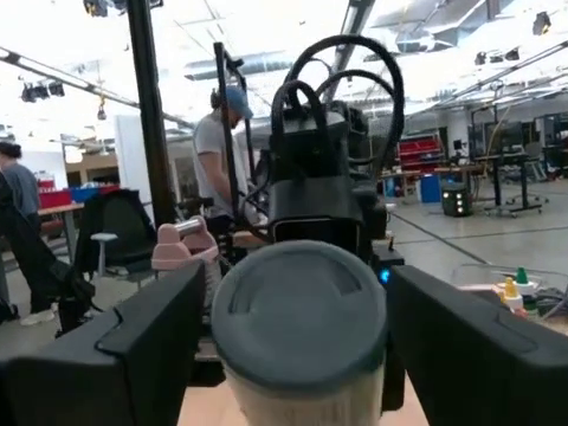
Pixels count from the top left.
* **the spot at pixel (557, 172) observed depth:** 238 in
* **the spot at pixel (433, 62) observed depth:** 223 in
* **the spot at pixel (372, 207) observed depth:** 8 in
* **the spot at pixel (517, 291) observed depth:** 23 in
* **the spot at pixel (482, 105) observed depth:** 231 in
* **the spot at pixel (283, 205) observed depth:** 8 in
